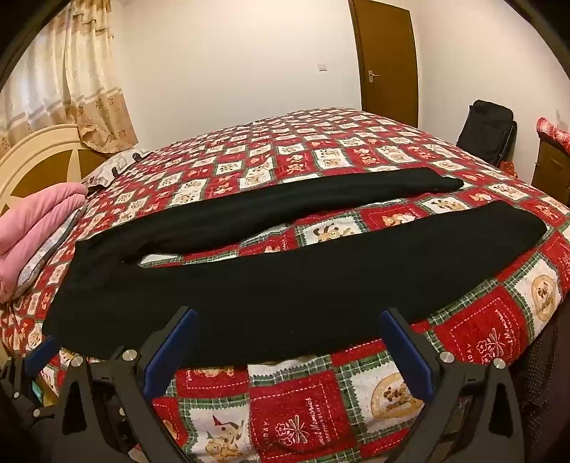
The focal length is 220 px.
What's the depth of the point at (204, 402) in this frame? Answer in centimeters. 15.5 centimeters
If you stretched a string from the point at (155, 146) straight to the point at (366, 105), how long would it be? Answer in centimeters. 234.6 centimeters
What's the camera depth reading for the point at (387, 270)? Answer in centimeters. 20.5 centimeters
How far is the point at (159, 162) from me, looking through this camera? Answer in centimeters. 87.5 centimeters
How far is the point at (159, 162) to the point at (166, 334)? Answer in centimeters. 107.0 centimeters
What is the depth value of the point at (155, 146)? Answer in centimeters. 174.7 centimeters
